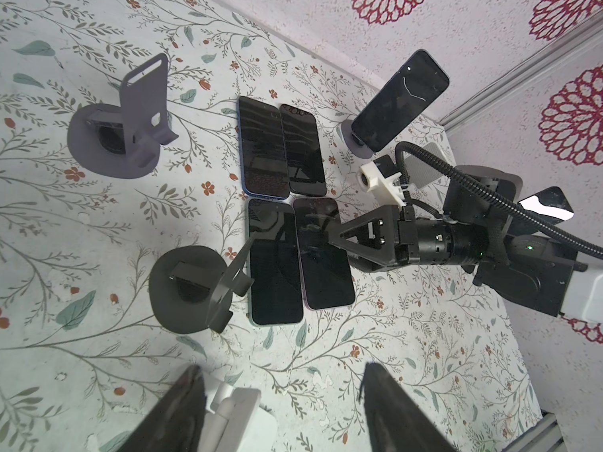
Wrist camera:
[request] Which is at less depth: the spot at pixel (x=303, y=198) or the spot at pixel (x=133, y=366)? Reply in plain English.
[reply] The spot at pixel (x=133, y=366).
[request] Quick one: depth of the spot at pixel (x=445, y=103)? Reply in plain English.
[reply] About 810 millimetres.
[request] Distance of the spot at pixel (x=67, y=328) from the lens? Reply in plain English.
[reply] That's 206 millimetres.
